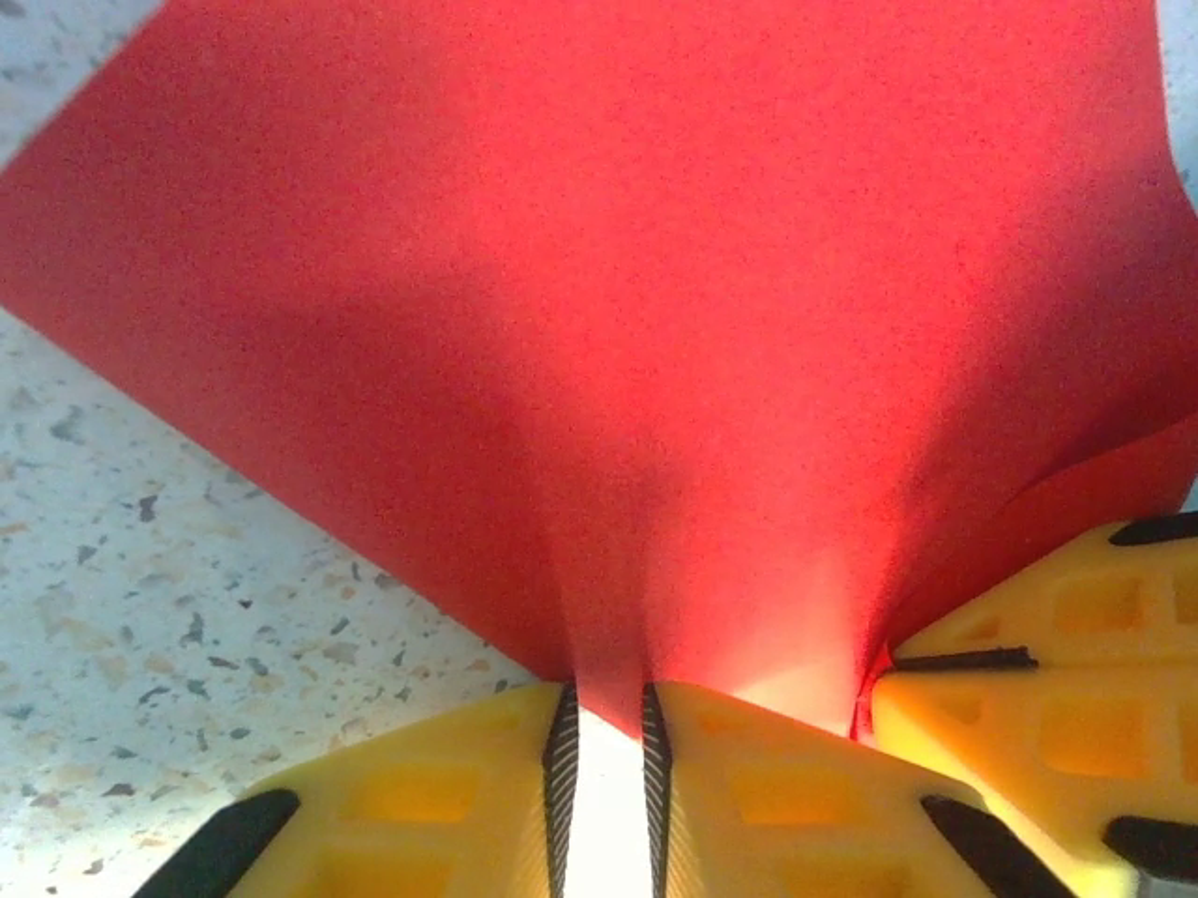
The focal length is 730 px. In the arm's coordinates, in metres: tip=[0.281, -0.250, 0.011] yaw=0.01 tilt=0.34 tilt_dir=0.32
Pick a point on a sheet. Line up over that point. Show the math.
Sheet: pixel (618, 337)
Going straight down, the gripper lands at: (608, 715)
Offset right in the image ≈ 0.000 m
Offset up in the image ≈ 0.049 m
Image right, in the arm's axes = (cos(yaw), sin(yaw)) = (cos(0.01), sin(0.01)) = (1.000, 0.010)
Image up, in the arm's axes = (-sin(yaw), cos(yaw)) = (-0.010, 1.000)
Move = offset right · image right + offset up · image up = 0.000 · (1.000, 0.010) + 0.049 · (-0.010, 1.000) = (0.000, 0.049) m
New position = tip + move = (0.281, -0.250) + (0.000, 0.049) = (0.281, -0.201) m
Length of the move = √(0.000² + 0.049²) = 0.049 m
Lined up before the move (within 0.02 m)? 0.049 ≥ 0.02, so no
